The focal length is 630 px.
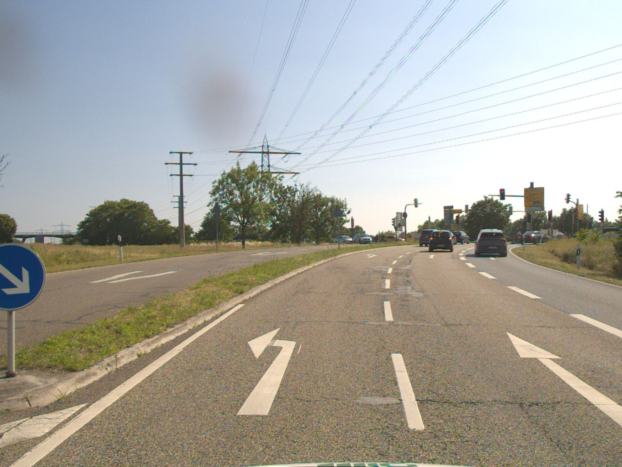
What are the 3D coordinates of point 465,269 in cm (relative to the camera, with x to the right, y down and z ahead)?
(610, 135, 2464)

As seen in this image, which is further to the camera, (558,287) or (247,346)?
(558,287)

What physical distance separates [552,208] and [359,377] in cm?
7395

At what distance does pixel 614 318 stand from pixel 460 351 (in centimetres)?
459

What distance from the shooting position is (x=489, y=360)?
7446mm

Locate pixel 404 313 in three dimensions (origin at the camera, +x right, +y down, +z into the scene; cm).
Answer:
(176, 143, 1174)

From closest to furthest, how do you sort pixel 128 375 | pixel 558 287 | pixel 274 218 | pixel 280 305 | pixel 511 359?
pixel 128 375 < pixel 511 359 < pixel 280 305 < pixel 558 287 < pixel 274 218

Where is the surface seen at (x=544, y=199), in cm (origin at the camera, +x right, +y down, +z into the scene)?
(2812, -388, 7481)

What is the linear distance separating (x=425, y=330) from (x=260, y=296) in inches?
227

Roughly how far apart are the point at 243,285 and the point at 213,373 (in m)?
8.96

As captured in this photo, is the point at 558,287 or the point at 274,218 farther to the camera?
the point at 274,218

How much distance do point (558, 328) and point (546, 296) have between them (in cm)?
516

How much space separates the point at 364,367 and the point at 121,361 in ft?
9.01

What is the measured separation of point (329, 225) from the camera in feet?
231

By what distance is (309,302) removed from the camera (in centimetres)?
1349

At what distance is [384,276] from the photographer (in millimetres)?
20705

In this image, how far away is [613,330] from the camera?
9.74 metres

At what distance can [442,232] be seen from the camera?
45367 mm

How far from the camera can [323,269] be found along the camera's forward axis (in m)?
24.4

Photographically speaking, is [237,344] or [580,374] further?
[237,344]

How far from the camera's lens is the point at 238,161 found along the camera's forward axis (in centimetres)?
5361

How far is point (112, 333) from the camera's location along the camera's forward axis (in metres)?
8.43

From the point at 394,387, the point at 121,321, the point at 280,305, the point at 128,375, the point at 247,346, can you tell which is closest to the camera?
the point at 394,387
